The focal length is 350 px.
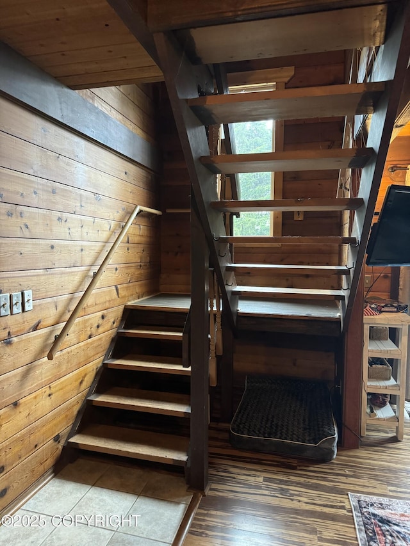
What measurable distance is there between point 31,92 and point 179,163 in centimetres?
183

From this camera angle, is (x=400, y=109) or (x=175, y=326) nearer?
(x=400, y=109)

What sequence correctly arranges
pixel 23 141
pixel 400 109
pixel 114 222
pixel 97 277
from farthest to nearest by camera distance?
pixel 114 222, pixel 97 277, pixel 23 141, pixel 400 109

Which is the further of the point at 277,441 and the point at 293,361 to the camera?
the point at 293,361

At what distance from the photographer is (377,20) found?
1.14 meters

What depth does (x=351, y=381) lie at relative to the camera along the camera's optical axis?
2570 millimetres

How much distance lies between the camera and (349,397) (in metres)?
2.59

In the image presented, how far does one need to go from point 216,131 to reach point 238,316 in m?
1.40

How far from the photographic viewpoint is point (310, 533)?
1760mm

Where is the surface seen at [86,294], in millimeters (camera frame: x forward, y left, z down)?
(2230, 756, 134)

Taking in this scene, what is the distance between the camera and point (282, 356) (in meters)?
3.30

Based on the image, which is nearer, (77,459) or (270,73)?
(77,459)

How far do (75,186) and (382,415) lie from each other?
110 inches

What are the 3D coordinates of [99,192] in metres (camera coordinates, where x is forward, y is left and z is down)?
(2.54, 0.76, -0.58)

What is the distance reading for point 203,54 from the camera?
4.44ft

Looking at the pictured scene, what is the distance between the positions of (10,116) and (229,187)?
151cm

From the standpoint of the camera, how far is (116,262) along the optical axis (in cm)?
279

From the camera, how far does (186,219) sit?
11.7 ft

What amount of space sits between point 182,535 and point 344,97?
207cm

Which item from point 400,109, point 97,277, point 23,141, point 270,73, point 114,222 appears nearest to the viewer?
point 400,109

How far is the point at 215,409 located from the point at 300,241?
1.91 meters

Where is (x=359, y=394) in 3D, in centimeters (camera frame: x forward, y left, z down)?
(259, -114, 90)

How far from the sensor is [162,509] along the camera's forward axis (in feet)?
6.20
